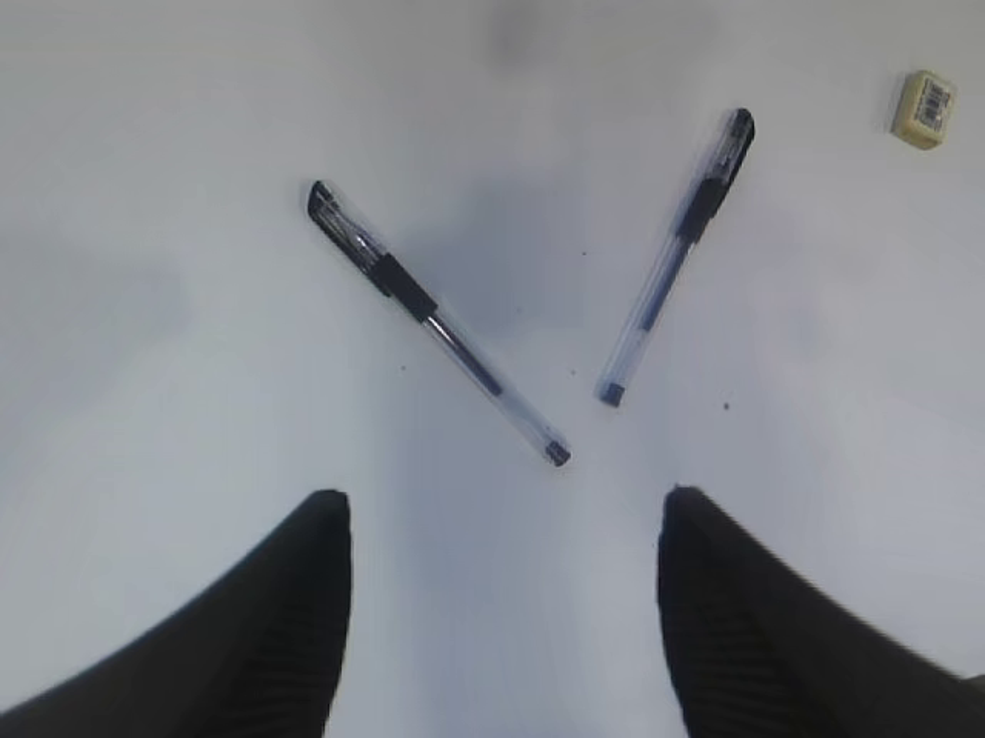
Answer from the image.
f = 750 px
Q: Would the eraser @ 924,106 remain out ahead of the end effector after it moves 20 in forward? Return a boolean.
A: false
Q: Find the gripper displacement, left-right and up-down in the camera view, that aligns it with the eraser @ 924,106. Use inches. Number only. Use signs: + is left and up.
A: -8, 2
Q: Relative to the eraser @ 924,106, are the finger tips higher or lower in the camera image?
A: lower
